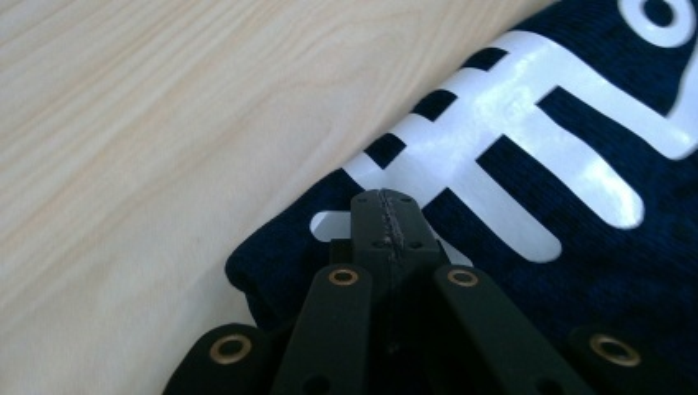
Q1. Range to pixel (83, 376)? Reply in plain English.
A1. The estimated depth of pixel (83, 376) from the camera is 10.2 centimetres.

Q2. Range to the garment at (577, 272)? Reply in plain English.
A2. The estimated depth of the garment at (577, 272) from the camera is 9.8 centimetres.

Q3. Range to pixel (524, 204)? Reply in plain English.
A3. The estimated depth of pixel (524, 204) from the camera is 10.7 centimetres.

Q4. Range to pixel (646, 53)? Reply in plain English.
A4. The estimated depth of pixel (646, 53) from the camera is 13.6 centimetres.

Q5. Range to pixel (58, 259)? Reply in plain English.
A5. The estimated depth of pixel (58, 259) from the camera is 11.2 centimetres.

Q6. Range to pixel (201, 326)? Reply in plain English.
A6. The estimated depth of pixel (201, 326) from the camera is 10.9 centimetres.

